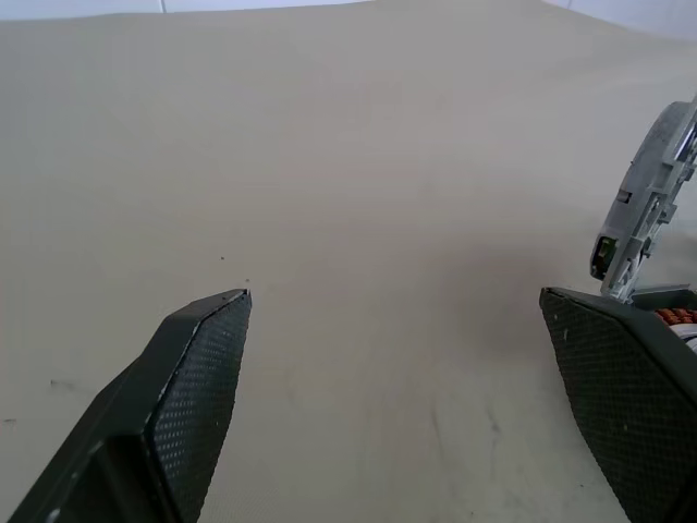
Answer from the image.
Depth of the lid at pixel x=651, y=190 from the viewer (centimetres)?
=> 10.6
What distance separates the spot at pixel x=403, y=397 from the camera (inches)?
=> 5.3
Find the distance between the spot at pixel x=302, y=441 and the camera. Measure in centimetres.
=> 11.7
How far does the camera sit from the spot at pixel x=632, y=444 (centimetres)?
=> 6.8
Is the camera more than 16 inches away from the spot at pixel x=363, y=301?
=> no
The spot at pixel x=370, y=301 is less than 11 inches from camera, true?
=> yes
